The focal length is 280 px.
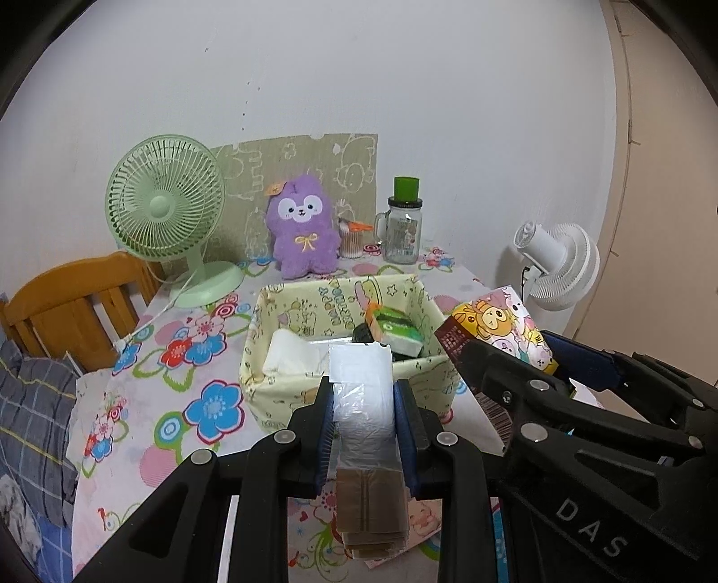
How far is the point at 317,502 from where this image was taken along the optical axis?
20.3 centimetres

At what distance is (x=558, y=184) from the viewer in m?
0.71

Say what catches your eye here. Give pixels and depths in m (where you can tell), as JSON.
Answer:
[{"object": "purple plush", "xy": [305, 229], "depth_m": 0.506}, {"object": "green lid", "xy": [407, 189], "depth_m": 0.503}, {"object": "green desk fan", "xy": [166, 215], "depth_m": 0.318}, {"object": "yellow fabric basket", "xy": [269, 372]}, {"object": "green pack", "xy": [395, 332], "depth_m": 0.291}, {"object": "clear-wrapped tissue pack", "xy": [365, 404]}]

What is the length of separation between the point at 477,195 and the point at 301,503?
79.3 centimetres

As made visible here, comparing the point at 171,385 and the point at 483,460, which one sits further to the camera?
the point at 171,385

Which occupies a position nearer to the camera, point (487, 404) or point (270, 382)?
point (487, 404)

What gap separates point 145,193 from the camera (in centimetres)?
28.6

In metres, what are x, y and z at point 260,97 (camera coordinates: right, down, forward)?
(-0.214, -0.455, 0.419)

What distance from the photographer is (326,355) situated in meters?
0.31

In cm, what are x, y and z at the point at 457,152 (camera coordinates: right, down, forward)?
(24.7, -41.7, 59.8)

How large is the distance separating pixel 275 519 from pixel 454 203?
77.2 centimetres

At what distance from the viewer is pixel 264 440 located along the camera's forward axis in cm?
7.1

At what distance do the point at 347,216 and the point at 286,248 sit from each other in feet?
0.65

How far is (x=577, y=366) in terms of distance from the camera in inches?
4.16

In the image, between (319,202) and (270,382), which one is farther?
(319,202)

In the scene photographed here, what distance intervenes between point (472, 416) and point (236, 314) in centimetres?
39.1

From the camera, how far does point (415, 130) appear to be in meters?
0.55

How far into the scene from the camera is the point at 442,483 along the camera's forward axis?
0.06m
